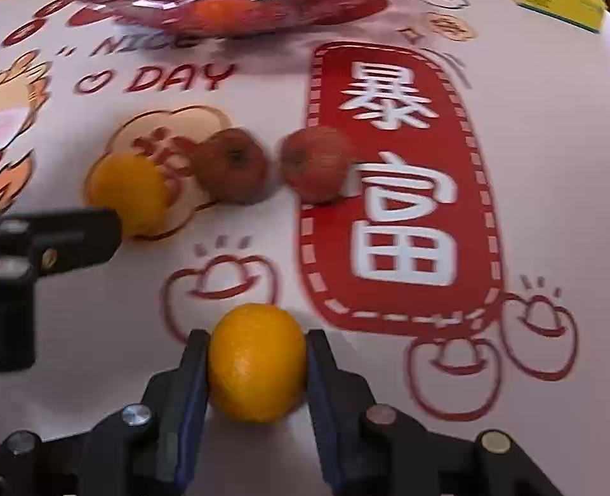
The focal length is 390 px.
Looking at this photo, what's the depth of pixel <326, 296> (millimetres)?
Somewhere near 145 millimetres.
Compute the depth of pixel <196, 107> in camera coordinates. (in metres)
Maybe 0.204 metres.
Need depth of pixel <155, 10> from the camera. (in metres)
0.166 metres from the camera.
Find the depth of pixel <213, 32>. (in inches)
It's 8.2 inches away.
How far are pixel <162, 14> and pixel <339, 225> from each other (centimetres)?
Roughly 14.8 centimetres in a straight line.
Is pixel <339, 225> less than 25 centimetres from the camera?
Yes.
